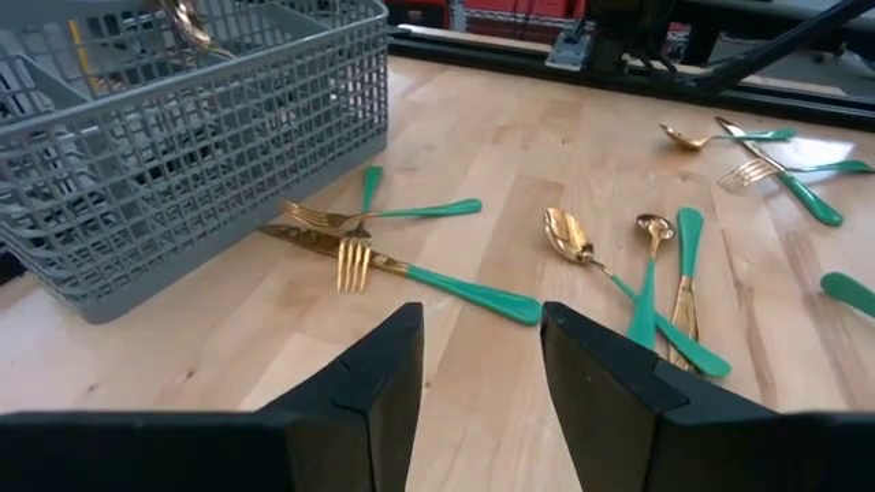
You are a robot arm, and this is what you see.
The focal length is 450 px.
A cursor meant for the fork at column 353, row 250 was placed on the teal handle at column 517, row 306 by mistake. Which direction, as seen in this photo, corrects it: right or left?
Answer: left
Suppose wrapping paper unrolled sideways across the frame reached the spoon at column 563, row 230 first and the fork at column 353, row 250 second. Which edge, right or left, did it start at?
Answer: right
